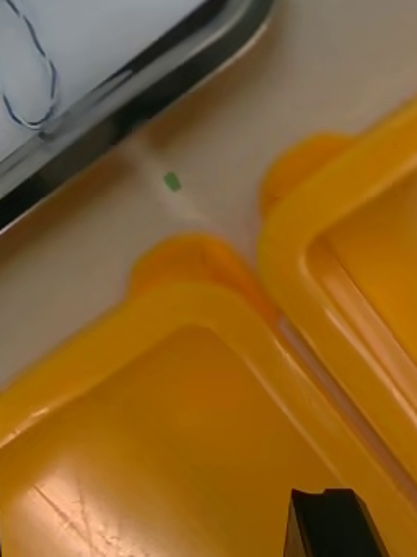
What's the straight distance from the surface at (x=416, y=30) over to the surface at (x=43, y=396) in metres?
0.186m
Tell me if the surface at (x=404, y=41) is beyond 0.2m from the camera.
yes
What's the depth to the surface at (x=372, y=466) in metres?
0.228m
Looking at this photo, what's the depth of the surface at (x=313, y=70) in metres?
0.239m
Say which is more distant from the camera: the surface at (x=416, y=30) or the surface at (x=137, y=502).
the surface at (x=137, y=502)
